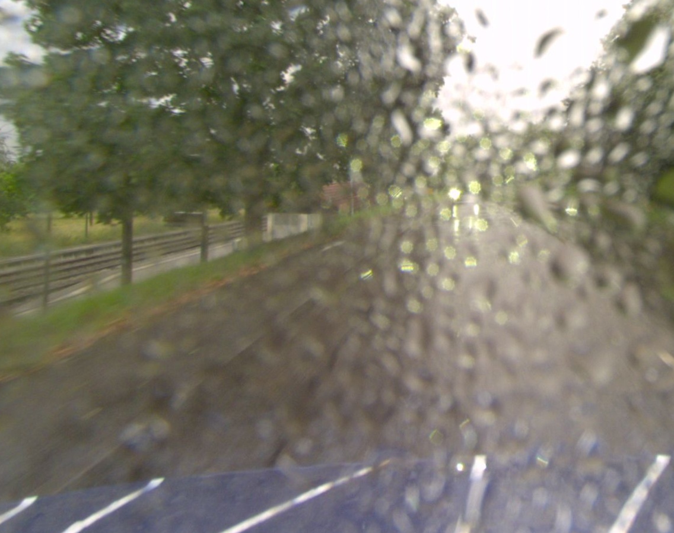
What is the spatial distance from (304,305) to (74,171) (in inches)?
326

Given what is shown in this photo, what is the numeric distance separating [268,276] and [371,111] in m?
5.12

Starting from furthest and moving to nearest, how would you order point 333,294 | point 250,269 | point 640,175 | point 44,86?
point 640,175 → point 44,86 → point 250,269 → point 333,294

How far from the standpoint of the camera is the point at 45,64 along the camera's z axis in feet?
43.7

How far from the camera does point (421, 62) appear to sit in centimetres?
1145

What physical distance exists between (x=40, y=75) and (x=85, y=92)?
2731 millimetres

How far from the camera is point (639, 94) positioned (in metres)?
14.6

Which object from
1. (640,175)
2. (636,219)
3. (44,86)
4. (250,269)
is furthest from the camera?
(640,175)

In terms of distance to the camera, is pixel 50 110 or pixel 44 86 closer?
pixel 50 110

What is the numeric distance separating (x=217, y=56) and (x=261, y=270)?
3.67 meters

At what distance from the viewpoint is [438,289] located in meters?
7.96

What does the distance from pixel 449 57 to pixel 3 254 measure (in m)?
31.7

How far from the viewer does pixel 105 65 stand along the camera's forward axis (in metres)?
14.0

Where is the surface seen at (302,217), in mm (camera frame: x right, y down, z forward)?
(-1865, -3393, 38258)

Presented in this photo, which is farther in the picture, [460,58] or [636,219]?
[636,219]

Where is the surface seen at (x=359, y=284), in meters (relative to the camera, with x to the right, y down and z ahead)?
(0.46, 0.27, 8.81)

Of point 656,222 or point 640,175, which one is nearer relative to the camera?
point 656,222

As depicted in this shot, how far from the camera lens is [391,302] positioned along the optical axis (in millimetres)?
7469

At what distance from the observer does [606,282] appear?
7650mm

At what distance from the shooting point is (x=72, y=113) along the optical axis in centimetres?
1159

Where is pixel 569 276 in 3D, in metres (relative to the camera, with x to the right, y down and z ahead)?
(3.75, 0.22, 8.20)

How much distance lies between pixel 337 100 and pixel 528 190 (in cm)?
3604

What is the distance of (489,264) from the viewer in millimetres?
9617
